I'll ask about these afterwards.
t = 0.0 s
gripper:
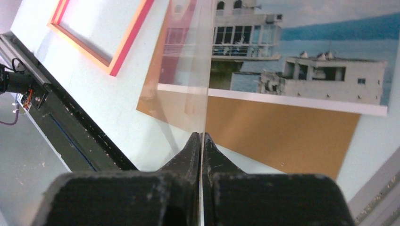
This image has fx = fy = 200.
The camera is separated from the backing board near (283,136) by 33.7 cm.
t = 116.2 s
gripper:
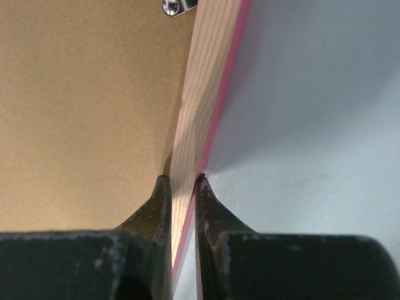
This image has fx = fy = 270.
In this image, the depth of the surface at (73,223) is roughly 22.6 cm.
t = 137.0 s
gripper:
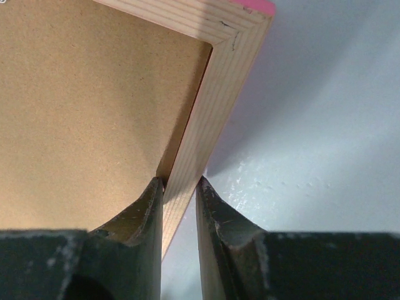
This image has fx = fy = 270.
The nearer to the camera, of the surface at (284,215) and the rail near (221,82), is the rail near (221,82).
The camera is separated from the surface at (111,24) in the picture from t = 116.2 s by 11.6 cm.
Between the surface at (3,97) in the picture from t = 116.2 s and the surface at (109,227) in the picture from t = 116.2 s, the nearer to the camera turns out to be the surface at (3,97) in the picture from t = 116.2 s.
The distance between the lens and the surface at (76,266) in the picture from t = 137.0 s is 3.1 cm.
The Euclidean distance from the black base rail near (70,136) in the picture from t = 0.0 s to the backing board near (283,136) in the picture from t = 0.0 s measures 54.9 cm.
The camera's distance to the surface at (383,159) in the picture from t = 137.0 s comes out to 12.2 cm.
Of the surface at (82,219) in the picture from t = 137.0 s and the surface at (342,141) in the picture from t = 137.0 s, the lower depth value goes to the surface at (342,141) in the picture from t = 137.0 s.
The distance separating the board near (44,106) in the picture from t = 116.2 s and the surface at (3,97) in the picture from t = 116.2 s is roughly 3.5 cm.
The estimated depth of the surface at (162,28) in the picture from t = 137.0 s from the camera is 10.6 cm.
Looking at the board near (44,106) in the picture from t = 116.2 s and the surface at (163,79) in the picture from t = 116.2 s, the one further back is the board near (44,106) in the picture from t = 116.2 s.
